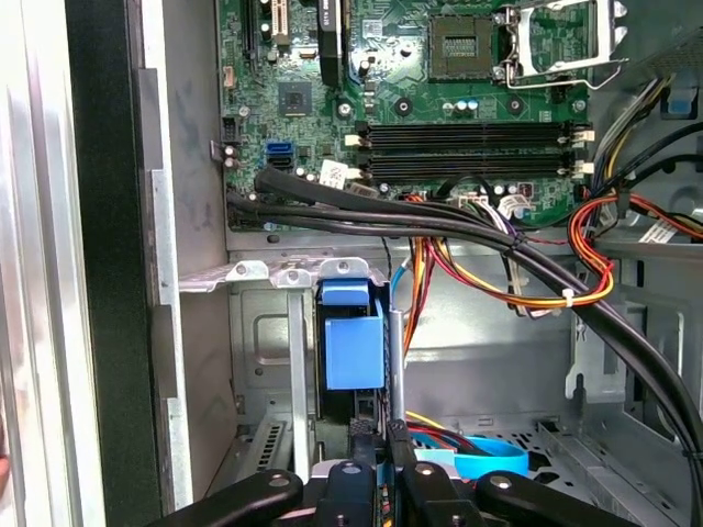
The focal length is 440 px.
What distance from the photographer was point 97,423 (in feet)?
0.46

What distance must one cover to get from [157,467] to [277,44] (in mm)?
253

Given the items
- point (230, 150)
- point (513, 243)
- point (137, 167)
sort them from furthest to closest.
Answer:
point (230, 150), point (513, 243), point (137, 167)

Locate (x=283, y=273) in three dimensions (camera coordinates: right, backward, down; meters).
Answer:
(-0.024, -0.153, 0.002)

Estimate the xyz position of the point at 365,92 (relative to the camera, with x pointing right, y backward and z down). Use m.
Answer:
(0.009, -0.286, -0.116)

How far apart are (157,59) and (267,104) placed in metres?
0.15

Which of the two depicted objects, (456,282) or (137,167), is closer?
(137,167)

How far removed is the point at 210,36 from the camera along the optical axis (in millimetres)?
272

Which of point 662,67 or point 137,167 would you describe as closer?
point 137,167

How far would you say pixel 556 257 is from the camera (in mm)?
300

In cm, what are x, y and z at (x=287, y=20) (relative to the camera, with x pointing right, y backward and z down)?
(-4.0, -26.7, -15.4)

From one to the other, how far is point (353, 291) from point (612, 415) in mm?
227

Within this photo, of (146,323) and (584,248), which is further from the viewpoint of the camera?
(584,248)

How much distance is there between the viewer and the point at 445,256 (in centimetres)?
23.7

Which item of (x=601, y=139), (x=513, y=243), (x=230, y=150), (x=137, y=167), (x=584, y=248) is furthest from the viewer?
(x=601, y=139)

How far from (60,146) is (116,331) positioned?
6.0cm

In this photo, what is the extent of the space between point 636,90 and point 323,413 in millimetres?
300

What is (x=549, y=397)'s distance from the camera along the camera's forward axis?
1.057 feet

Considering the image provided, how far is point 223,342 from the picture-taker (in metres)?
0.29

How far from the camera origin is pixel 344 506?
89 mm

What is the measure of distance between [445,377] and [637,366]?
137 mm

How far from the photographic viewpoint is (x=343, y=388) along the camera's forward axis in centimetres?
15.8

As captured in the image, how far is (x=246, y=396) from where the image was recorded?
1.023 feet
